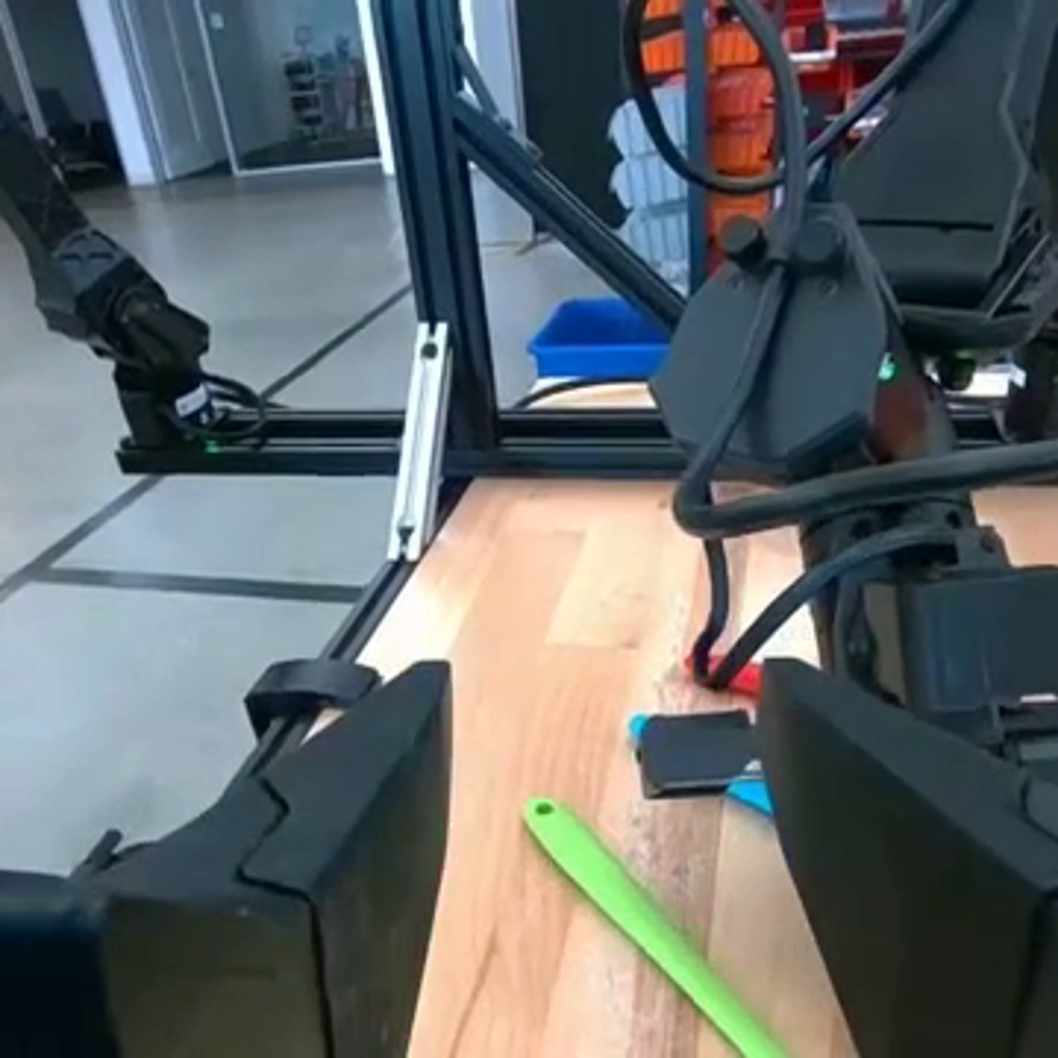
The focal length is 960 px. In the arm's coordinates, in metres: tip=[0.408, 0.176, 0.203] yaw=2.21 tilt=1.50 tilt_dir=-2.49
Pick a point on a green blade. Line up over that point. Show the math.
Green blade: at (586, 862)
Going straight down, the gripper lands: below the image
Error right in the image ≈ -0.009 m
Error up in the image ≈ 0.169 m
Image right, in the arm's axes = (cos(yaw), sin(yaw)) = (cos(2.21), sin(2.21)) = (-0.597, 0.803)
Image up, in the arm's axes = (-sin(yaw), cos(yaw)) = (-0.803, -0.597)
Move = error right × image right + error up × image up = -0.009 × (-0.597, 0.803) + 0.169 × (-0.803, -0.597) = (-0.130, -0.108) m
Goal = tip + move = (0.408, 0.176) + (-0.130, -0.108) = (0.278, 0.068) m
Distance to move = √((-0.130)² + (-0.108)²) = 0.169 m
Already lined up (within 0.02 m)? 0.169 ≥ 0.02, so no
